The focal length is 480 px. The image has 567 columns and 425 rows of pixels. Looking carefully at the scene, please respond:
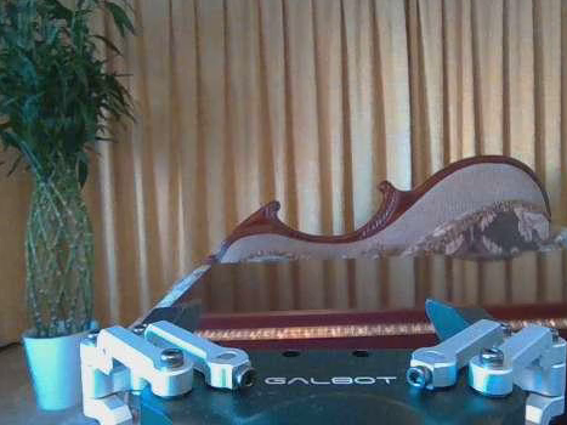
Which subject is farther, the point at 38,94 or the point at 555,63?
the point at 555,63

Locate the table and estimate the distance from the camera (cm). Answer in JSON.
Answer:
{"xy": [447, 278], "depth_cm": 94.6}

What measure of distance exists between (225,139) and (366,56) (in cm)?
98.0

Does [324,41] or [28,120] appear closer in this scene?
[28,120]

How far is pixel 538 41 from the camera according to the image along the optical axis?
282.9cm

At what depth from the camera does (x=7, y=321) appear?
2.96 m

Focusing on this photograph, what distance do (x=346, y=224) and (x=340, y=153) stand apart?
1.402 feet

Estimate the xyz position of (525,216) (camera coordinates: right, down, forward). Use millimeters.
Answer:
(1062, 18, 2075)

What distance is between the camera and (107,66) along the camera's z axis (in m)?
2.84

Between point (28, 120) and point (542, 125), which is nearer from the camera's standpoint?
point (28, 120)

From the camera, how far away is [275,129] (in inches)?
113.18

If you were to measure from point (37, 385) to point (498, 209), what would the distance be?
88.46 inches

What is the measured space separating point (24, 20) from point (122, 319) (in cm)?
166.9

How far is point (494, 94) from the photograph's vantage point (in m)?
2.86

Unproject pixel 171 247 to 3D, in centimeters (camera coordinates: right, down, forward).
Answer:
(-68.4, 21.0, 294.5)

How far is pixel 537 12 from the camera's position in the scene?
110.82 inches

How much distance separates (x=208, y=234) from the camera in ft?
9.63

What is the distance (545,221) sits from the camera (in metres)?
2.07
